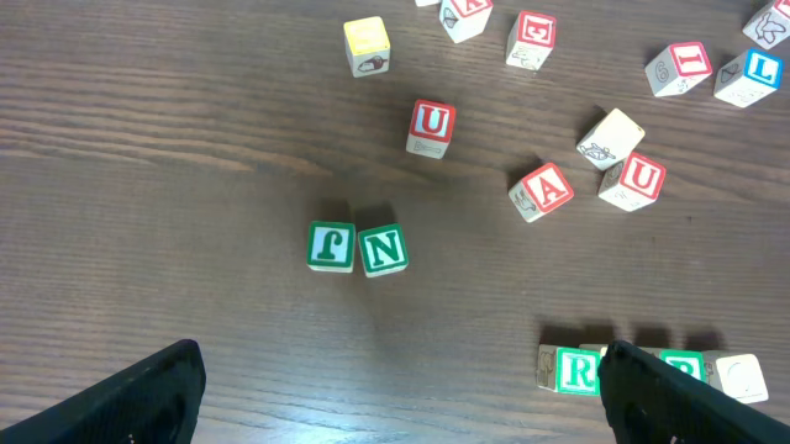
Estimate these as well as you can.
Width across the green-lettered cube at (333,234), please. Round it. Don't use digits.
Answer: One inch
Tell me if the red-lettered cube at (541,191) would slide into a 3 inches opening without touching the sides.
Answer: Yes
